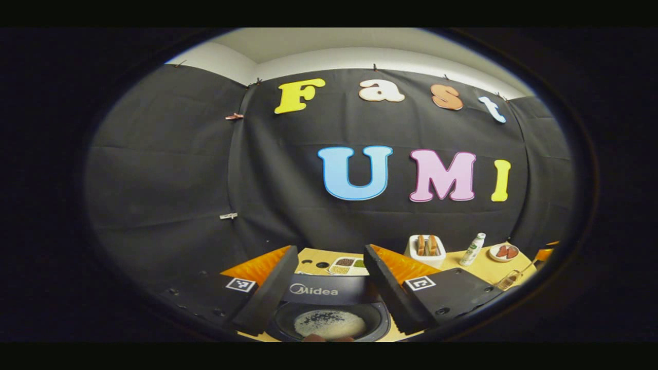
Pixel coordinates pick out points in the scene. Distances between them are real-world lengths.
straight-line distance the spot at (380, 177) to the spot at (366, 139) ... 207 millimetres
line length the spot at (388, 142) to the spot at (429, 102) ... 368 millimetres
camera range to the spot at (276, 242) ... 882 millimetres
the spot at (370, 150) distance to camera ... 712 millimetres
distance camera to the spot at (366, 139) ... 713 millimetres
